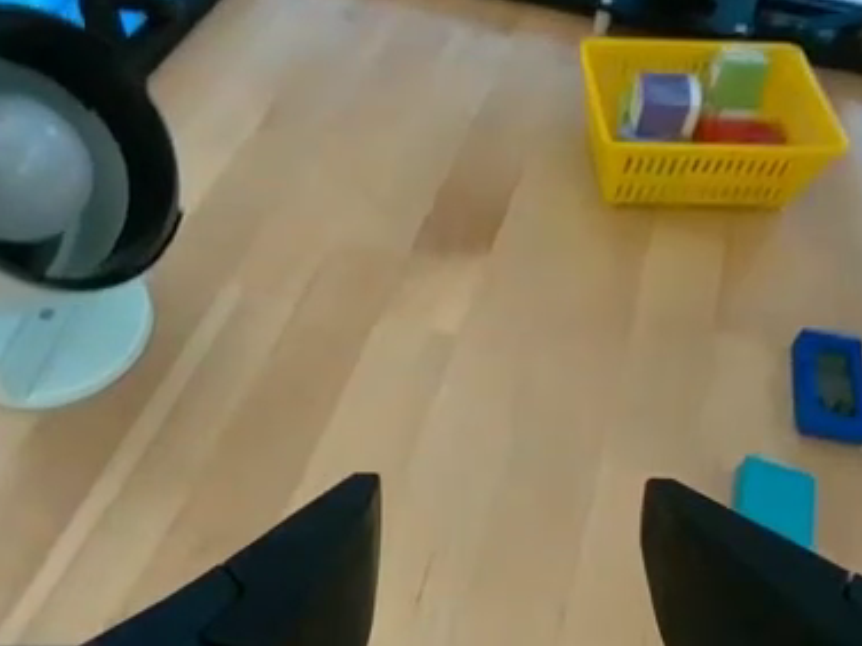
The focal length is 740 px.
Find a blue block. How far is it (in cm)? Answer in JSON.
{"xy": [771, 486], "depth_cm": 36.1}
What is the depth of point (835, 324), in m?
0.442
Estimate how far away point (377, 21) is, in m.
0.603
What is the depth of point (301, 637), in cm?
6.7
